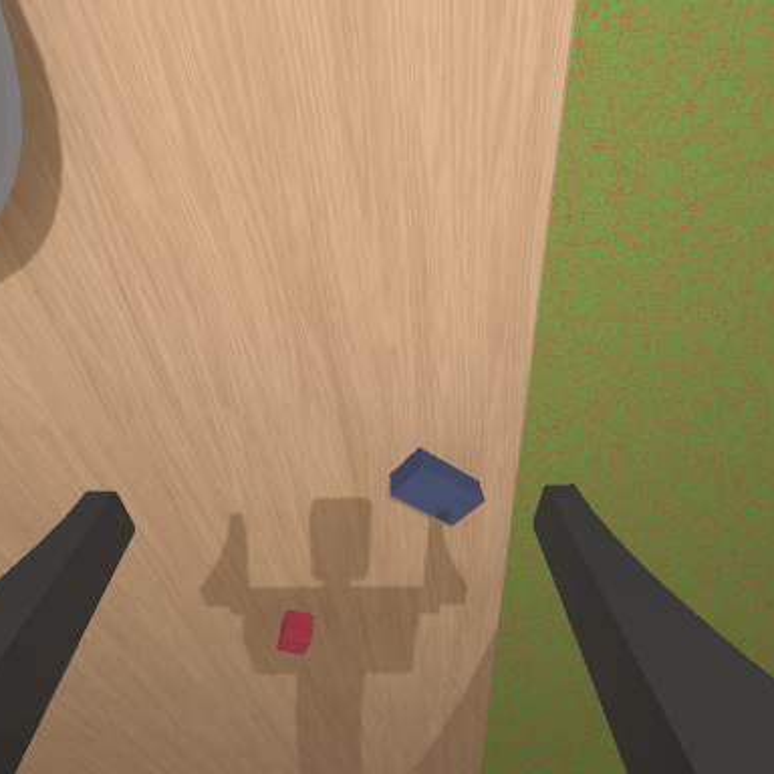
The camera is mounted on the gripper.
In which lateral direction, left or right, does the cube at pixel (x=295, y=631) sit relative to the gripper? Left
left or right to line up w/ the block at pixel (x=436, y=486)? Right
how much do we shift the wrist sideways to center the fingers on point (x=188, y=468)
Use inches. Roughly is fine. Left 4 inches
In gripper-forward terms, how far away is point (x=252, y=51) from the tips? Use inches. Roughly is fine. Approximately 5 inches
